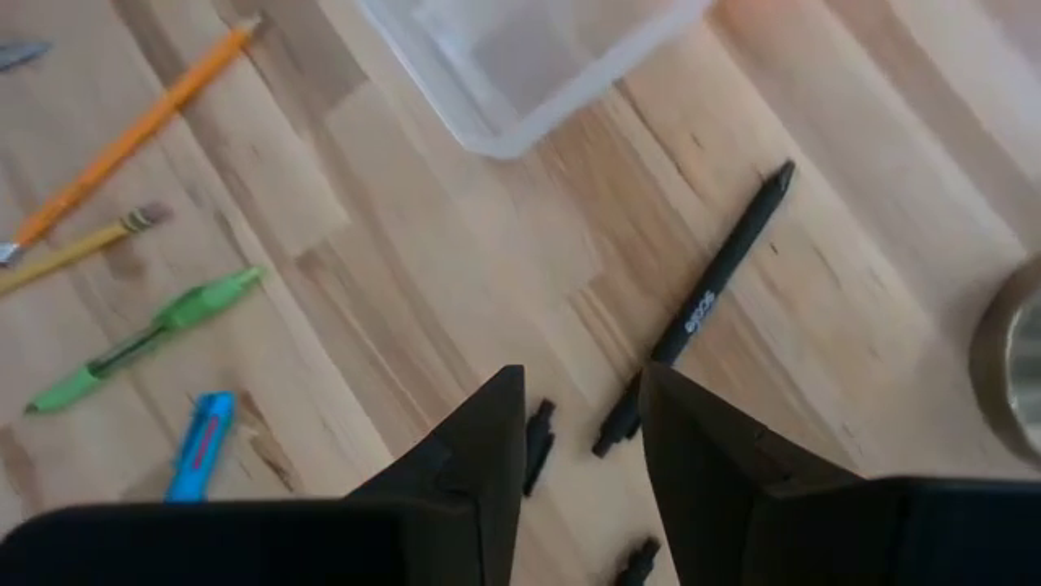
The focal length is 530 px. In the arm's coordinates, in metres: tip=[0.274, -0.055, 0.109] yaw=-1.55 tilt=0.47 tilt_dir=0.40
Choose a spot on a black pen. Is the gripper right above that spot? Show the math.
Black pen: pixel (620, 425)
Where the gripper would land: (607, 356)
Offset right in the picture ≈ 0.005 m
Offset up in the picture ≈ -0.028 m
Picture right, in the arm's axes = (cos(yaw), sin(yaw)) = (cos(-1.55), sin(-1.55)) = (0.021, -1.000)
Picture up, in the arm's axes = (-sin(yaw), cos(yaw)) = (1.000, 0.021)
Move = offset right × picture right + offset up × picture up = 0.005 × (0.021, -1.000) + (-0.028) × (1.000, 0.021) = (-0.028, -0.006) m
New position = tip + move = (0.274, -0.055) + (-0.028, -0.006) = (0.246, -0.061) m
Length of the move = √((-0.028)² + (-0.006)²) = 0.029 m
Lined up (within 0.02 m)? 0.029 ≥ 0.02, so no
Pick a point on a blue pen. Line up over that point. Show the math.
Blue pen: pixel (215, 409)
Where the gripper would land: (607, 356)
Offset right in the picture ≈ -0.178 m
Offset up in the picture ≈ -0.025 m
Picture right, in the arm's axes = (cos(yaw), sin(yaw)) = (cos(-1.55), sin(-1.55)) = (0.021, -1.000)
Picture up, in the arm's axes = (-sin(yaw), cos(yaw)) = (1.000, 0.021)
Move = offset right × picture right + offset up × picture up = -0.178 × (0.021, -1.000) + (-0.025) × (1.000, 0.021) = (-0.029, 0.177) m
New position = tip + move = (0.274, -0.055) + (-0.029, 0.177) = (0.245, 0.122) m
Length of the move = √((-0.029)² + 0.177²) = 0.179 m
Lined up already (within 0.02 m)? 0.179 ≥ 0.02, so no
